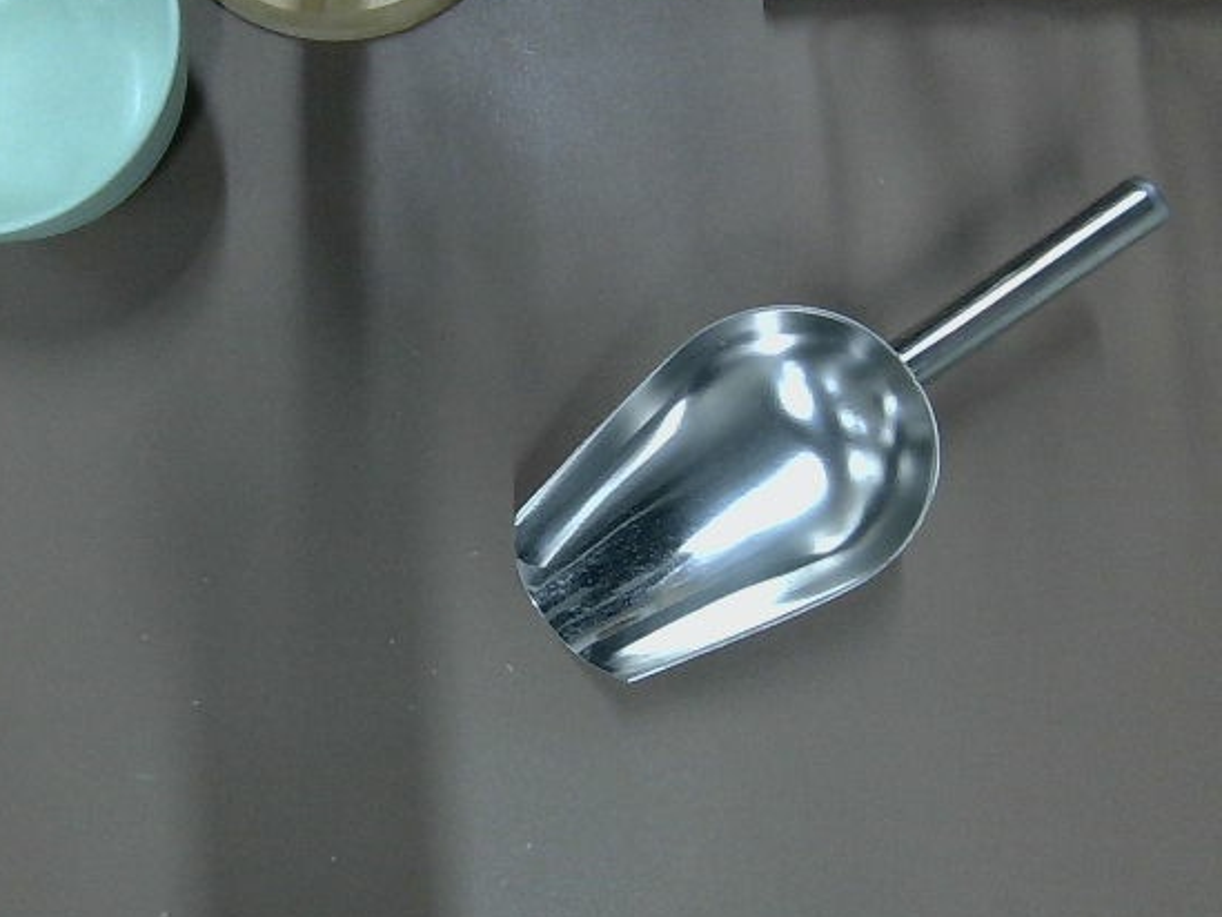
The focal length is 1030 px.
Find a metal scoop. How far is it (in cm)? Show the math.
Position in the image: (764, 475)
Endpoints: (805, 307), (908, 539)
Apparent span = √((908 - 805)² + (539 - 307)²) = 254 px
Actual span ≈ 8.1 cm
Distance = focal length · actual span / apparent span = 1030 · 8.1 / 254 = 32.8 cm
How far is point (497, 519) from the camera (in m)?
0.373
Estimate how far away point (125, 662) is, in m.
0.375
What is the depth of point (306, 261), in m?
0.383
